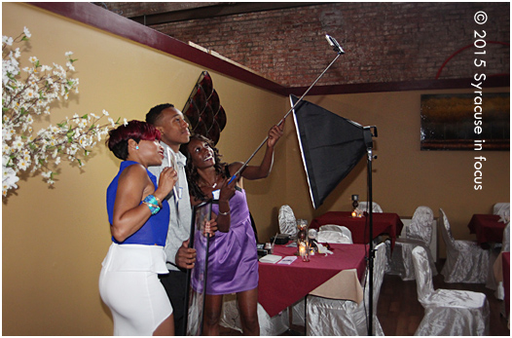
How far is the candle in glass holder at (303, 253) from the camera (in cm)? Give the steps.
Opposite edges: (303, 246), (305, 261)
Real span ≈ 11.3 cm
Apparent span = √((305 − 303)² + (261 − 246)²) = 15 px
Focal length ≈ 470 px
Distance from the camera = focal length × real span / apparent span = 470 × 11.3 / 15 = 354.1 cm
